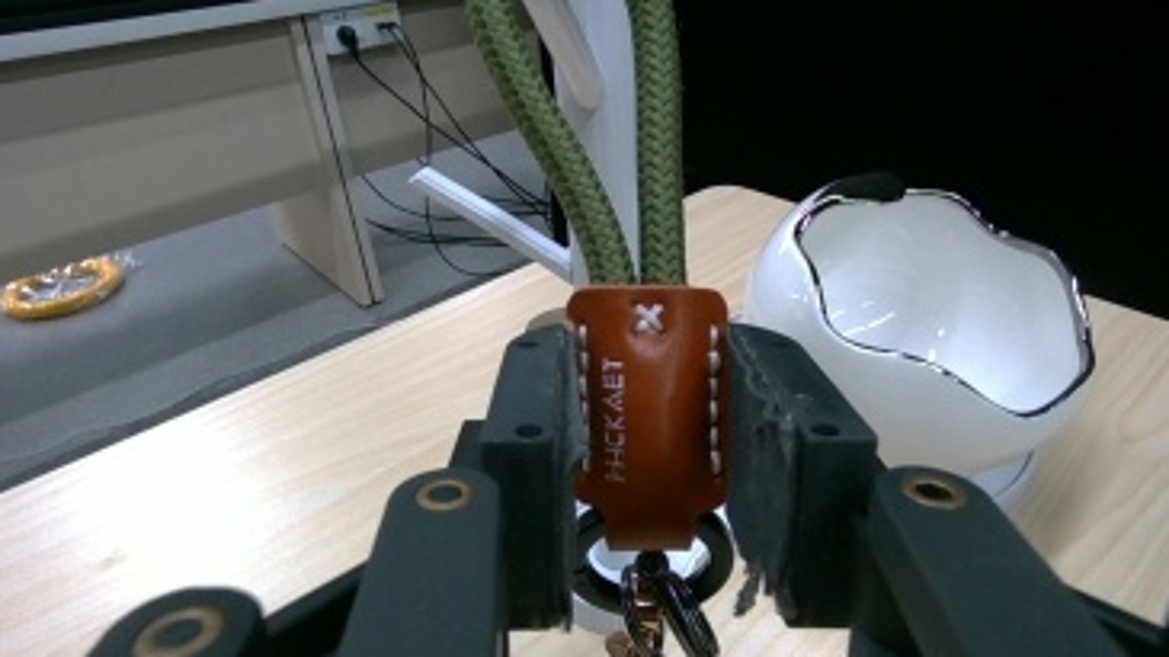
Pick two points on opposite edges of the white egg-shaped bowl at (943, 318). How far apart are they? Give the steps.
Physical span ≈ 12.3 cm
Edge pixels: (769, 237), (1067, 414)
Apparent span = √((1067 - 769)² + (414 - 237)²) = 347 px
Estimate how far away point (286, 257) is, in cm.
193.9
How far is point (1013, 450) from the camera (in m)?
0.248
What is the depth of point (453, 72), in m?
1.553
